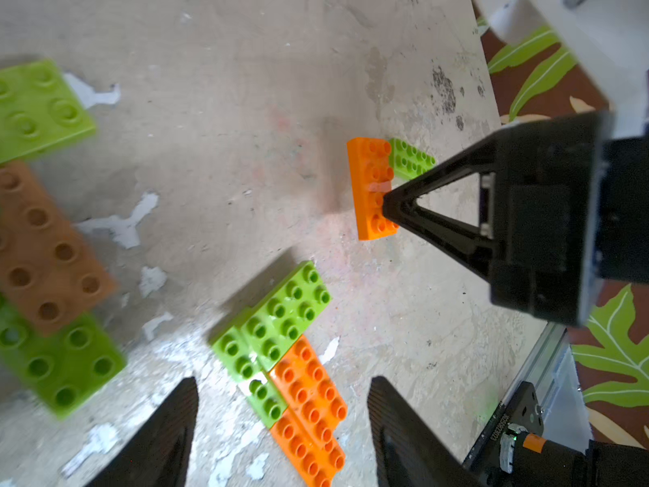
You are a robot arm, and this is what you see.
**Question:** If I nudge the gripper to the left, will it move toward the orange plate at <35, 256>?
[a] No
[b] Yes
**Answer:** [b] Yes

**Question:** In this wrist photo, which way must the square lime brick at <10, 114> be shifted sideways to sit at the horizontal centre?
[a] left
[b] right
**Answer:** [b] right

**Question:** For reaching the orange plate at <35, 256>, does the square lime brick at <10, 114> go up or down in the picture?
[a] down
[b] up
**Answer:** [a] down

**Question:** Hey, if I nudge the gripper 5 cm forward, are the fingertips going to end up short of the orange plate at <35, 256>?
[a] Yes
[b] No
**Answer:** [b] No

